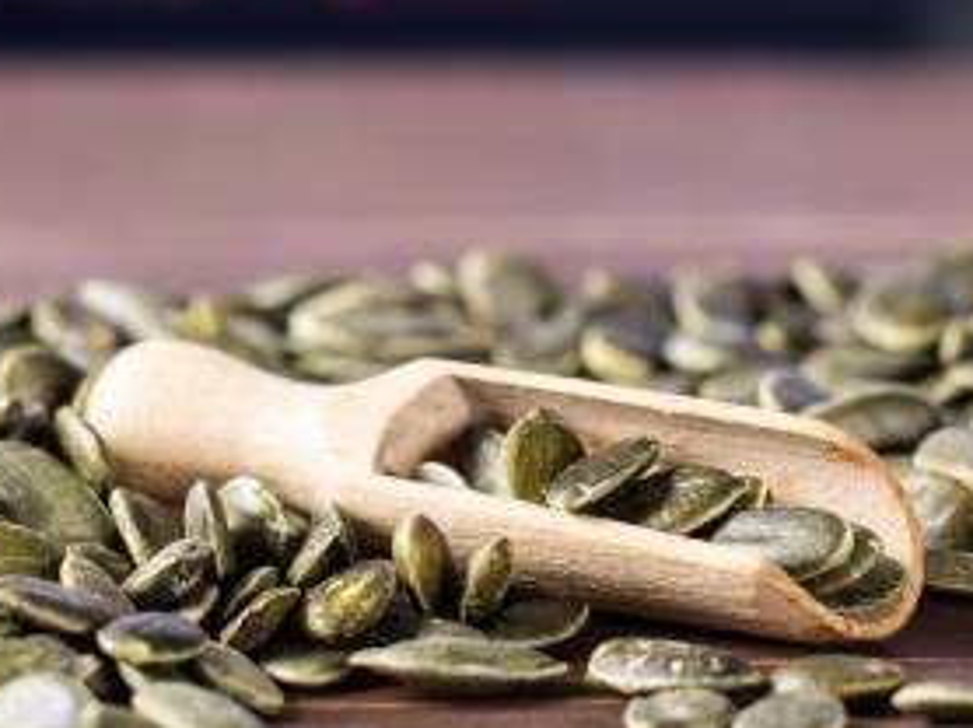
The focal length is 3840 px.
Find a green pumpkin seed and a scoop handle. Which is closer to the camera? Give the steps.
Green pumpkin seed: pixel (460, 666), depth ≈ 26.9 cm
Scoop handle: pixel (208, 421), depth ≈ 30.1 cm
Compare the depths: 26.9 < 30.1
Answer: green pumpkin seed
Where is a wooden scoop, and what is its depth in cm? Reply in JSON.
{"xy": [554, 547], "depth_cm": 28.0}
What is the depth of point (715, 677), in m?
0.267
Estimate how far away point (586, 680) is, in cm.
27.1
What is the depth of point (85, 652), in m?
0.271
